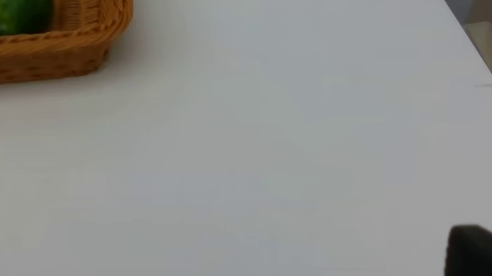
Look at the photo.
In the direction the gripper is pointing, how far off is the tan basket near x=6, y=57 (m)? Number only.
0.348
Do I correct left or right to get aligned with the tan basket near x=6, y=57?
left
